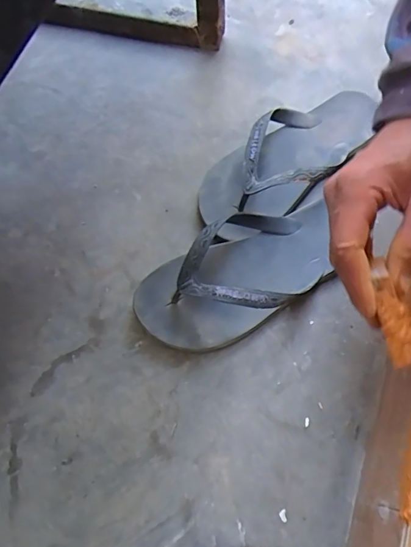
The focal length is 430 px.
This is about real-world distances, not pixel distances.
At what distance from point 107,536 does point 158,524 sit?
4.5 centimetres

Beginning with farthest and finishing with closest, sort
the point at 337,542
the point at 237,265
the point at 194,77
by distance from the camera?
1. the point at 194,77
2. the point at 237,265
3. the point at 337,542

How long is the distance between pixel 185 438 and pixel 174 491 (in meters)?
0.04

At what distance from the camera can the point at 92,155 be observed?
53.5cm

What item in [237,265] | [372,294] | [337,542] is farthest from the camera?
[237,265]

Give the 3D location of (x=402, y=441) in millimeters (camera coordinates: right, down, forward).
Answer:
(146, 125, 321)

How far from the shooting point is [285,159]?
0.50 m

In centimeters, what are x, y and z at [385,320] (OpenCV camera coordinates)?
(11.5, 3.0, 27.6)

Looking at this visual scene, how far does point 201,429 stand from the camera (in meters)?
0.40

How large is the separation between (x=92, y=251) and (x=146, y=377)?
0.506 ft

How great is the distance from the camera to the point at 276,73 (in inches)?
22.46

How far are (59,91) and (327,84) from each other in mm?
349

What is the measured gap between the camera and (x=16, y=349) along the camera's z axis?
440 millimetres

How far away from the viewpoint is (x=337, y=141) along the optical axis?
0.50m

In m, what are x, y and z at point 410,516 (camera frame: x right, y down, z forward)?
(0.129, 0.153, 0.273)

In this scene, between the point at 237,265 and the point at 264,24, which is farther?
the point at 264,24

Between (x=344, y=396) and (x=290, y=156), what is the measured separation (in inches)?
10.63

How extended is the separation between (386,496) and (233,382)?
6.17 inches

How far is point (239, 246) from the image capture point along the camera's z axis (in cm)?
45.0

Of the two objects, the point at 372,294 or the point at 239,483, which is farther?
the point at 239,483

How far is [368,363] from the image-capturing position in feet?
1.36

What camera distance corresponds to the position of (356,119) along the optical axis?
0.51 meters
